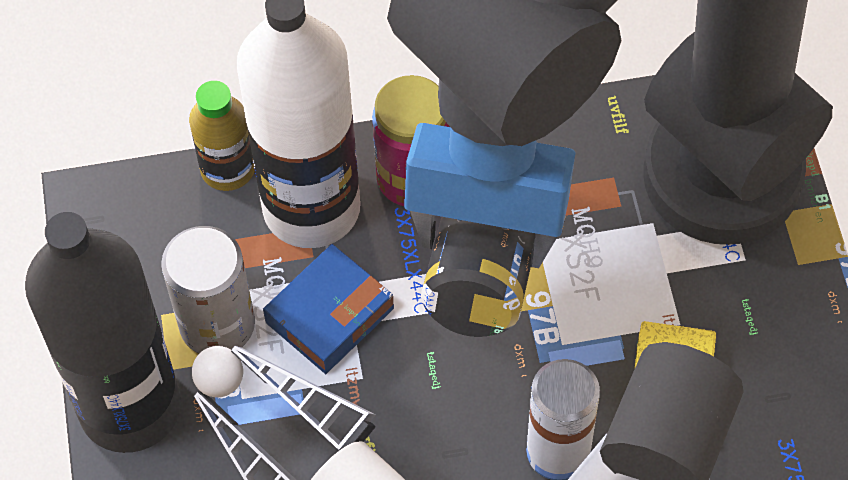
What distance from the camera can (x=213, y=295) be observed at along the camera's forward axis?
1597mm

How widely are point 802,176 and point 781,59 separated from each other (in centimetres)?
23.0

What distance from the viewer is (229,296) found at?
1613mm

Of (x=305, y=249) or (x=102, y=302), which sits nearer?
(x=102, y=302)

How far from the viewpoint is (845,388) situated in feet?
5.506

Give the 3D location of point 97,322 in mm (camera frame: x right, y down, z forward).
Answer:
(-240, 61, 1453)

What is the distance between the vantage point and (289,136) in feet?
5.191

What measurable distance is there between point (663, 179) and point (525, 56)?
0.497 m

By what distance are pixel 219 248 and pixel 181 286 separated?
1.78 inches

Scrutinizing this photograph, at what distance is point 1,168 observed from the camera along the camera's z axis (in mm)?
2735

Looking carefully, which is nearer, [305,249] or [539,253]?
[539,253]

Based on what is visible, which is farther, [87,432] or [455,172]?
[87,432]

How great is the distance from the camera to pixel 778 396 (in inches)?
65.98

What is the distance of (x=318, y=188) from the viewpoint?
166.0 centimetres

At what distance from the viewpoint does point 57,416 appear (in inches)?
100.69

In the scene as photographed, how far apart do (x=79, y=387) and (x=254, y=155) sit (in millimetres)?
250

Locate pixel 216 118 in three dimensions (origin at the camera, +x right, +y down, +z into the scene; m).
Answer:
(-0.177, -0.104, 1.691)
